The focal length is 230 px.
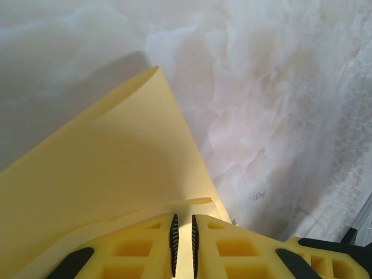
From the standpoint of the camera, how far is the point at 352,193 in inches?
12.95

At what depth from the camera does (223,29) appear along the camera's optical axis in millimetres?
88

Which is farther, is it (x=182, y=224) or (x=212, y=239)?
(x=182, y=224)

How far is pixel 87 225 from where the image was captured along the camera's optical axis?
0.07 metres

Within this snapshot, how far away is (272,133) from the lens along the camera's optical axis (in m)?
0.13

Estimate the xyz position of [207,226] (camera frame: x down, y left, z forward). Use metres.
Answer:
(0.029, -0.008, 0.077)

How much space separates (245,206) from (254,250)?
6.9 centimetres

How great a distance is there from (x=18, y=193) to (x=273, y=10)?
12.2 centimetres

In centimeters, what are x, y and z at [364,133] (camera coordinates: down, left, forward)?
(-1.0, -23.3, 29.0)

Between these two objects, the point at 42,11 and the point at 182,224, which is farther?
the point at 182,224

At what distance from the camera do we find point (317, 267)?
0.13 metres

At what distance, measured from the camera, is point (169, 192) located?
8.7cm

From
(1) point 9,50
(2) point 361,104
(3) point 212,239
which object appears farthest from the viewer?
(2) point 361,104

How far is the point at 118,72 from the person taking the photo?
0.07m

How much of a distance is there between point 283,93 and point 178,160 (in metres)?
0.08

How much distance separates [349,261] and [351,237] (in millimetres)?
335

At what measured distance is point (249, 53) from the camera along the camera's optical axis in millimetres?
101
